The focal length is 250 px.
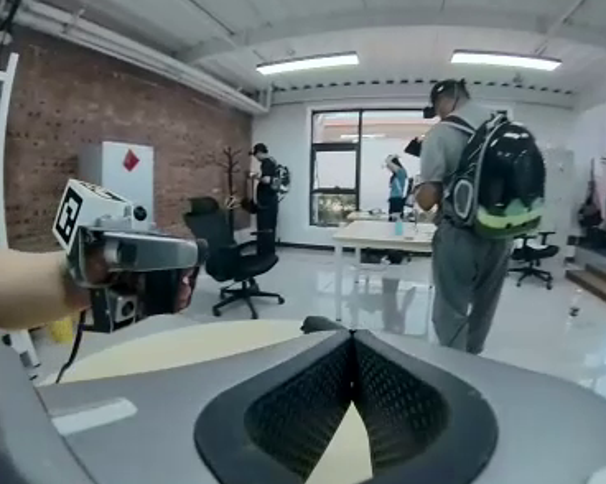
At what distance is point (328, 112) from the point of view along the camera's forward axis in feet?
14.299

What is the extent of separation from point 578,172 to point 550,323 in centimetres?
308.1

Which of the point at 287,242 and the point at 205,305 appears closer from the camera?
the point at 205,305

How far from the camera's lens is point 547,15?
101.4 centimetres

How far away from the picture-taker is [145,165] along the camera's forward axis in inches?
88.25

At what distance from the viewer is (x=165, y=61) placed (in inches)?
91.09

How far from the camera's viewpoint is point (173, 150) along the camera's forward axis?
323.4 centimetres

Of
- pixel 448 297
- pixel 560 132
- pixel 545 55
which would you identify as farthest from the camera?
pixel 560 132

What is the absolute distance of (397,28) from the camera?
5.652ft

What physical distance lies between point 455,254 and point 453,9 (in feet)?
7.745

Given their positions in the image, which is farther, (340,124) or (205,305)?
(340,124)

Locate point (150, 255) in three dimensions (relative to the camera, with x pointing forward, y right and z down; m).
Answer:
(0.216, -0.138, 0.015)

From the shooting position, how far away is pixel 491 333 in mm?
1757

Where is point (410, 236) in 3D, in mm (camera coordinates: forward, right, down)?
(1970, 908, -36)

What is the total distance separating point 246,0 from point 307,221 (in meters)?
3.720

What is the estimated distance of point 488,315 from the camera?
1.071 meters

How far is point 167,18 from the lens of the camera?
6.337 ft

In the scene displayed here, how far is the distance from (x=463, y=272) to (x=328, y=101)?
4.244 m

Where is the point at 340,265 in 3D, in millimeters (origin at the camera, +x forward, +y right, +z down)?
(2101, 310, 207)

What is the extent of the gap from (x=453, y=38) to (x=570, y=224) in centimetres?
365.6

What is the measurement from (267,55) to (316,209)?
2906 mm

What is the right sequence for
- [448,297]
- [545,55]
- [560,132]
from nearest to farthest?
[448,297] → [545,55] → [560,132]

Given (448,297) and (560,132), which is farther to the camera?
(560,132)
